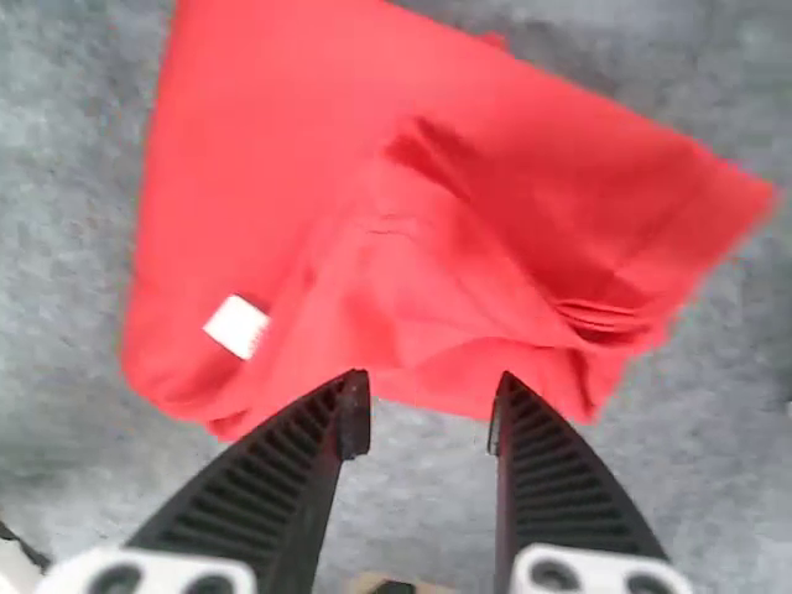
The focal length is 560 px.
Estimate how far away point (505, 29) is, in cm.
16.9
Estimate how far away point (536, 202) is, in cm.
18.3
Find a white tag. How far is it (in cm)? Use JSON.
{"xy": [238, 324], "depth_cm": 17.8}
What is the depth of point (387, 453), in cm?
23.3
